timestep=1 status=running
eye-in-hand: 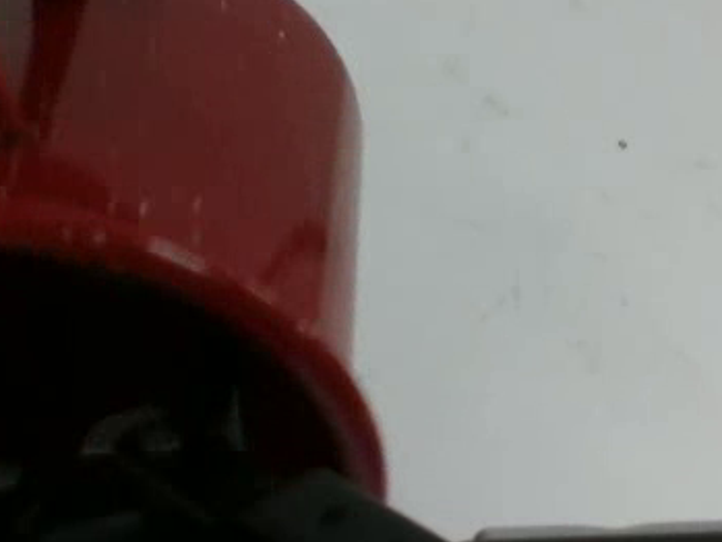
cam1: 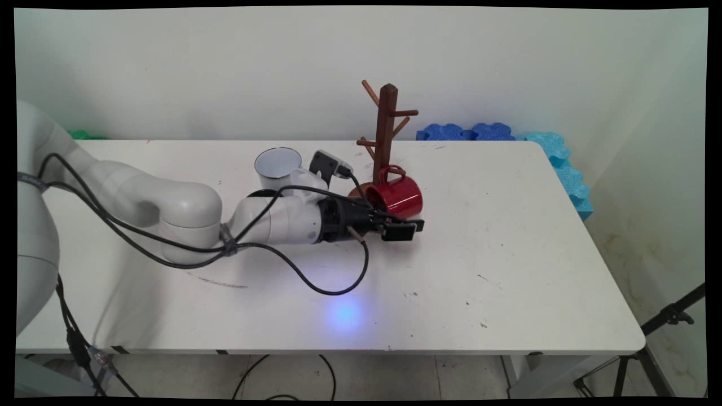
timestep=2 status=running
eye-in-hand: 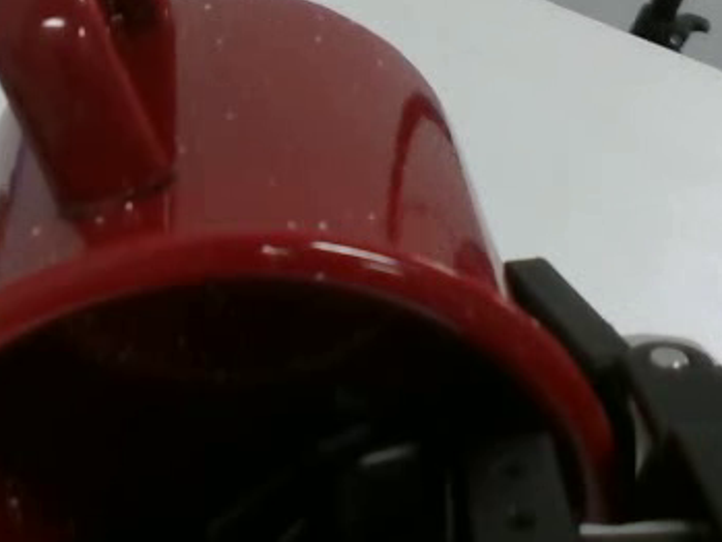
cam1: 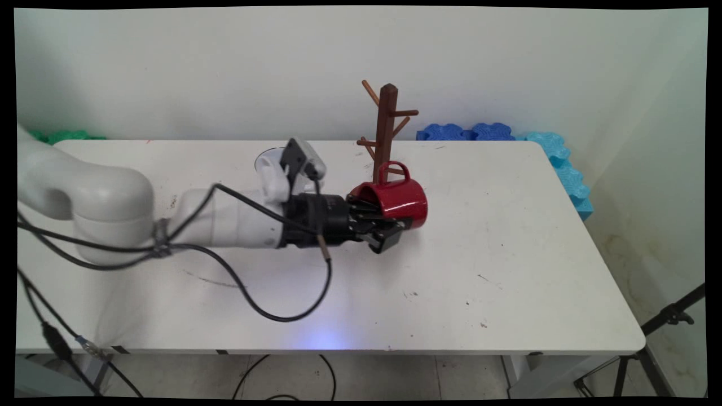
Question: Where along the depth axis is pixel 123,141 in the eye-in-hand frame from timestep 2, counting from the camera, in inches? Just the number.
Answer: 5.1

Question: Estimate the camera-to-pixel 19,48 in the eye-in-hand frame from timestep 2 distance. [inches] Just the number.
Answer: 4.9

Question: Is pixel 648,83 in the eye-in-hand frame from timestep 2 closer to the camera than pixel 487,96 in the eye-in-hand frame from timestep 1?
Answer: nope

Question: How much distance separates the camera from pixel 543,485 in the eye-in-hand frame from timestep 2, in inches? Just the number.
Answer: 4.8

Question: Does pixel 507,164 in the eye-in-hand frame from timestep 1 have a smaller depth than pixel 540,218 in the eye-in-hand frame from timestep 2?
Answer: yep

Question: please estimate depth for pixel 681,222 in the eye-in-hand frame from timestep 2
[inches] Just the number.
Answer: 21.6

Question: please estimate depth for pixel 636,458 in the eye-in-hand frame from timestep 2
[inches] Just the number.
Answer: 5.7

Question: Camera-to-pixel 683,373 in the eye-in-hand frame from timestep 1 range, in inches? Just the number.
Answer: 14.4

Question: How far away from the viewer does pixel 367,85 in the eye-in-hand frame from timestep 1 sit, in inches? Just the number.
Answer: 15.8

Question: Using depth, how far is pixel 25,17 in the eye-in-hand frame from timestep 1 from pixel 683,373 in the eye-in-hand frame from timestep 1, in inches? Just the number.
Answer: 9.5

